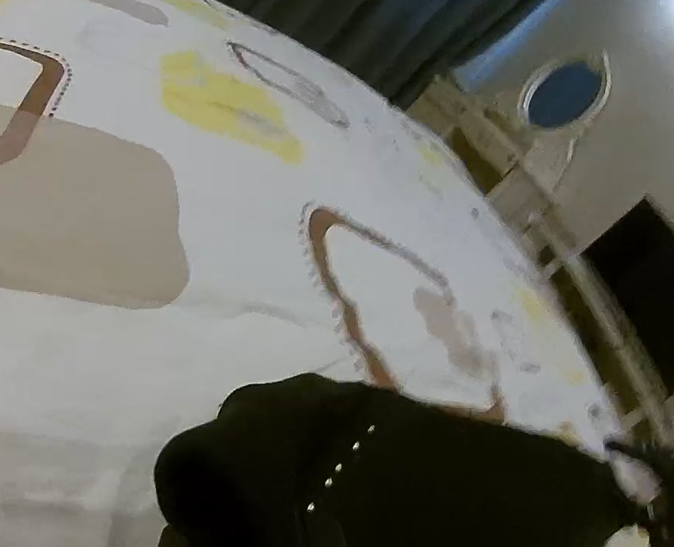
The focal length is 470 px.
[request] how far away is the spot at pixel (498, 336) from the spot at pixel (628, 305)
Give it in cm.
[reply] About 177.6 cm.
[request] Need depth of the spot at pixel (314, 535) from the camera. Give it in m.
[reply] About 0.079 m.
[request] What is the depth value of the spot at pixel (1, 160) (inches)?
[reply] About 8.6 in.
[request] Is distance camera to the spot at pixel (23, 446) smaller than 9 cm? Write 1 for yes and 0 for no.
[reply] 0
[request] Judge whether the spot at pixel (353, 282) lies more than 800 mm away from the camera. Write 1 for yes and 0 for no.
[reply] 0
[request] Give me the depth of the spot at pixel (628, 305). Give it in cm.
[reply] About 192.7 cm.
